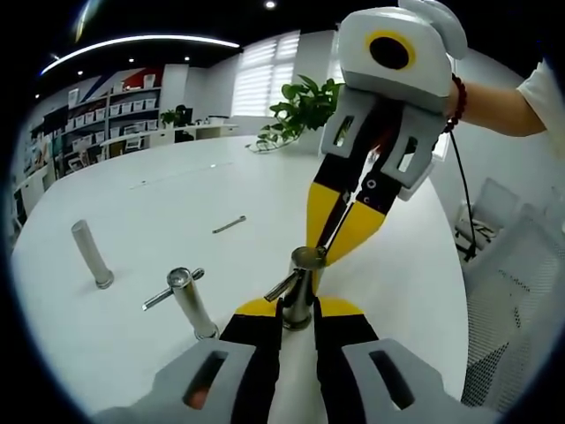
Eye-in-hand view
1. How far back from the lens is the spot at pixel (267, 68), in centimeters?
274.8 centimeters
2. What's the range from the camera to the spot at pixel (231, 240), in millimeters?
199 millimeters
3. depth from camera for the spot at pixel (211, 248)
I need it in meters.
0.182 meters
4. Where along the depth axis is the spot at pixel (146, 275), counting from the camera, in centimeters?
12.8 centimeters
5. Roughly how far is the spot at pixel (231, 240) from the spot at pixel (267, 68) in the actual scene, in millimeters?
3867 millimeters
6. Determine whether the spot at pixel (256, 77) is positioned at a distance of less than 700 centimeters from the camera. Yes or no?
Yes
